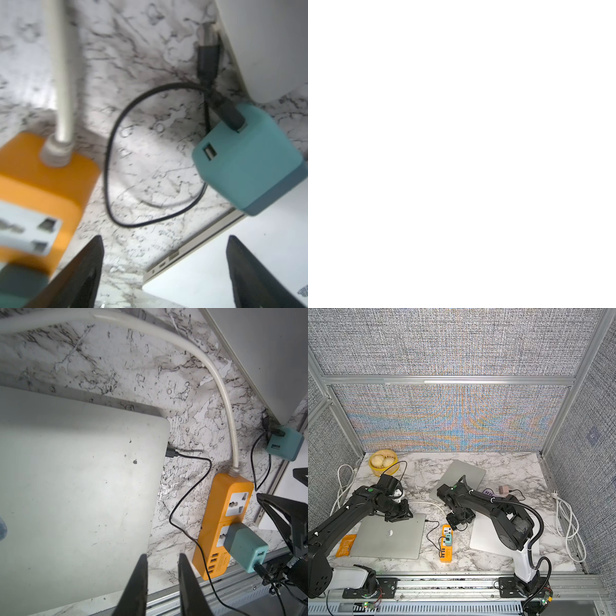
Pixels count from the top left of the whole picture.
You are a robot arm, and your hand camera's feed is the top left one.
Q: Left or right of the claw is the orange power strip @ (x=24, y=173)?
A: left
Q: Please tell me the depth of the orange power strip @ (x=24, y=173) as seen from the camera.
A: 7.7 centimeters
